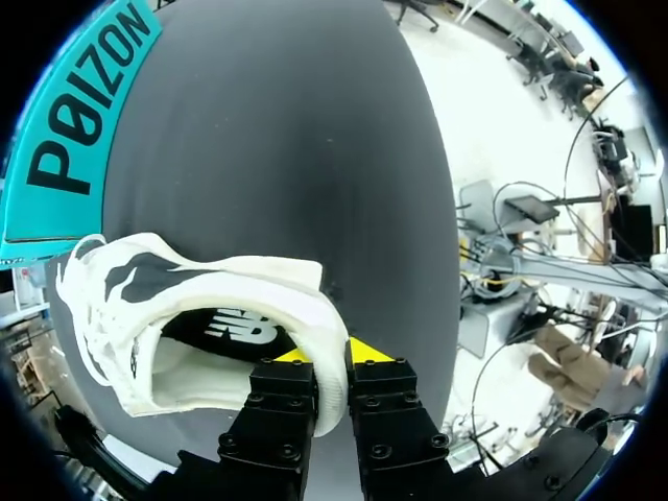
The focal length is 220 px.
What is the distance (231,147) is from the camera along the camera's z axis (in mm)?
166

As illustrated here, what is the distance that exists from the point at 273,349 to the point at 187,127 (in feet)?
0.736

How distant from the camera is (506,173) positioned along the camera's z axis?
1.069 metres

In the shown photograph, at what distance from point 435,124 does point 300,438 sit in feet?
0.892

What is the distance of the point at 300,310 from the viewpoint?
0.097 metres

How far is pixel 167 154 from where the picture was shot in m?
0.157

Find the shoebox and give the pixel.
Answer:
(72,137)

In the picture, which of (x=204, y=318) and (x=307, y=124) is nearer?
(x=204, y=318)

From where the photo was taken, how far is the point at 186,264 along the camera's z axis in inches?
5.52

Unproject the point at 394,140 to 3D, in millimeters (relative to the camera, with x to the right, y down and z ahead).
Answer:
(57, -111, 185)

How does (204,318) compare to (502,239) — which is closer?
(204,318)

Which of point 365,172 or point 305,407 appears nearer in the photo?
point 305,407

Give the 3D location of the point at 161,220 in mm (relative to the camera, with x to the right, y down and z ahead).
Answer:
(-165, -34, 161)

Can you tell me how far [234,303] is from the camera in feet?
0.301

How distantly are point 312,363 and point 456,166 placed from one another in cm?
126.5

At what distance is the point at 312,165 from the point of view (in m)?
0.177

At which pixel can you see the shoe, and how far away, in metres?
(209, 282), 0.091 metres

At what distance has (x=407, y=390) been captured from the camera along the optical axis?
0.241ft

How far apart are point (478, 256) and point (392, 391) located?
1031mm
